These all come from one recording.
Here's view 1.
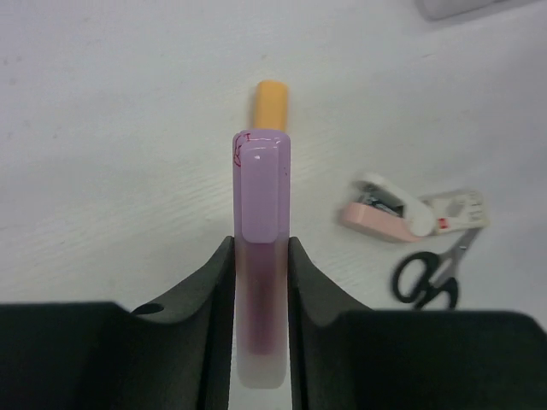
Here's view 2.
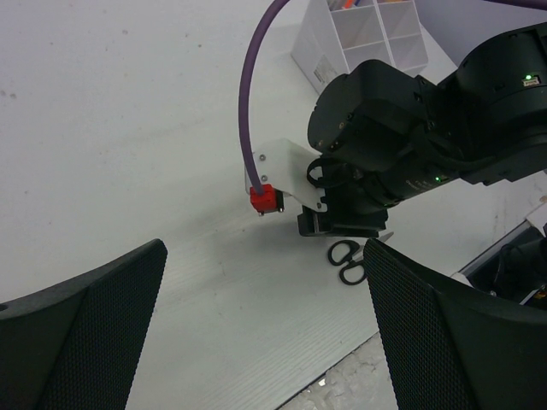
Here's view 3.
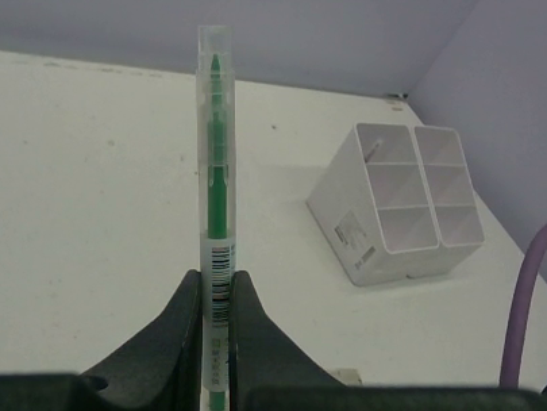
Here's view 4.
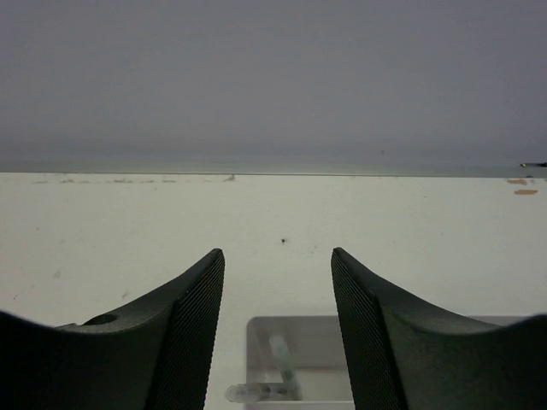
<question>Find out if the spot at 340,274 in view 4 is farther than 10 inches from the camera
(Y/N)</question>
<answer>N</answer>
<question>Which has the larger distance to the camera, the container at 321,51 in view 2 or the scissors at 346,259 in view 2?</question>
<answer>The container, by depth.</answer>
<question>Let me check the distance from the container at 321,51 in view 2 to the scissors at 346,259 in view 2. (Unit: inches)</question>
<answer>Estimated: 12.4 inches.</answer>
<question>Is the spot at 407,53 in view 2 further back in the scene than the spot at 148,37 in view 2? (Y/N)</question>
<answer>Y</answer>
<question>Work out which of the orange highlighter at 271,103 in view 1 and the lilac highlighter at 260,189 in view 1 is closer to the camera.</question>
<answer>Going with the lilac highlighter.</answer>
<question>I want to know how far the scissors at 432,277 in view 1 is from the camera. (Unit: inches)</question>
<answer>Roughly 10.6 inches from the viewpoint.</answer>
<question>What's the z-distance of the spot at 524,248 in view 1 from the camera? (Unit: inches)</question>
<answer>It's about 11.8 inches away.</answer>
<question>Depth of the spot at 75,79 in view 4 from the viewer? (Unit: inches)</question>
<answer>Estimated at 15.8 inches.</answer>
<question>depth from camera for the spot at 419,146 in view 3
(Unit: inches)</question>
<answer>I'd say 27.3 inches.</answer>
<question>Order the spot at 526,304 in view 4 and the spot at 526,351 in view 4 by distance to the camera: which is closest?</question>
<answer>The spot at 526,351 in view 4, it seems.</answer>
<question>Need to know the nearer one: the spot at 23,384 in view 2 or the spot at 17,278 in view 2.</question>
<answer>The spot at 23,384 in view 2, I think.</answer>
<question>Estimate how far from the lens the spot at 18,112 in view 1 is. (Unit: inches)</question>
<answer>It's 8.4 inches away.</answer>
